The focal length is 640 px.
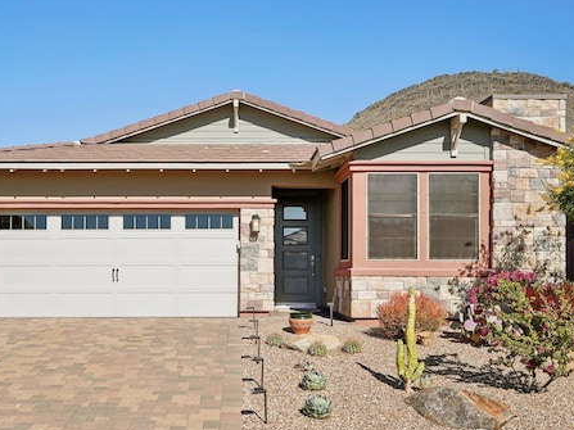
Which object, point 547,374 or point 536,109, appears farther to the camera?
point 536,109

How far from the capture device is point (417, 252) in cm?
1286

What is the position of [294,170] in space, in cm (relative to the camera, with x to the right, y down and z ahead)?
(16, -98, 1405)

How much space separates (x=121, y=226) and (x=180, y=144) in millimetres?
3021

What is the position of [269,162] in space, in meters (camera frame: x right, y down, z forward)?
(-0.39, -1.13, 13.77)

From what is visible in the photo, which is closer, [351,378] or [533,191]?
[351,378]

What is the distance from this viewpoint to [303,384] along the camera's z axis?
27.1 ft

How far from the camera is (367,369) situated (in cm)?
929

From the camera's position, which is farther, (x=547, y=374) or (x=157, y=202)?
(x=157, y=202)

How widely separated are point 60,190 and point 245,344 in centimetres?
580

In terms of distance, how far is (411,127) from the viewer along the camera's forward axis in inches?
503

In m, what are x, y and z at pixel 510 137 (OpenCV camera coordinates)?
(4.42, -1.53, 13.10)

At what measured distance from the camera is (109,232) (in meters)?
13.9

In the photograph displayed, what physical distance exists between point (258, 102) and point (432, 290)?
631cm

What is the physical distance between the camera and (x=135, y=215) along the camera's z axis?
46.0ft

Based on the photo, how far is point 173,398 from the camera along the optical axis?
26.0 ft

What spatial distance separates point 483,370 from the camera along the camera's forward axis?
30.9 feet

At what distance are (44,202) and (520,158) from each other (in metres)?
9.98

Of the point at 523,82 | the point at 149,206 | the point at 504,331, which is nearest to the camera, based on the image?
the point at 504,331

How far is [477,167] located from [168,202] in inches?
253

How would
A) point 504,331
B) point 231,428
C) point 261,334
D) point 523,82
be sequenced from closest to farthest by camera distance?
point 231,428 → point 504,331 → point 261,334 → point 523,82

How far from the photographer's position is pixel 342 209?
13.9m

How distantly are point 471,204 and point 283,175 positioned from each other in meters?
4.01
